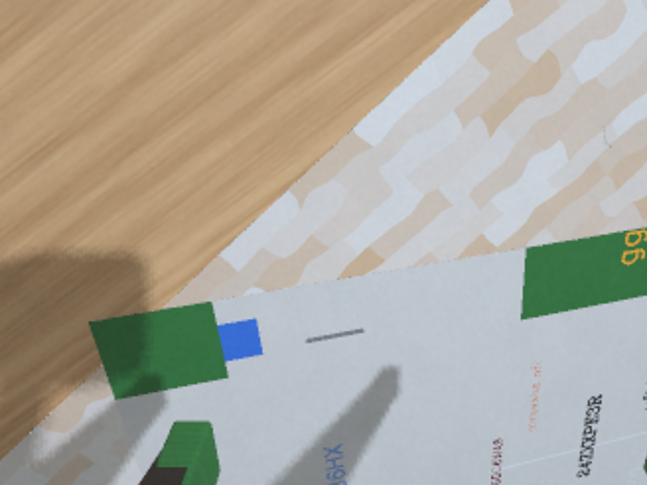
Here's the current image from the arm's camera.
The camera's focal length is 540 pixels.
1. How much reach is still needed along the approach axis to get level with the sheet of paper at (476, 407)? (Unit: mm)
95
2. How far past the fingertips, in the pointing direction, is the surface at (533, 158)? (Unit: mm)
101
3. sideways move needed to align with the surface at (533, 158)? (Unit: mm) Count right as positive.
42
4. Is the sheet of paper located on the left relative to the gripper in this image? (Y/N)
N
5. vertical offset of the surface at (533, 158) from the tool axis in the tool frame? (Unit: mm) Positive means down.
-19
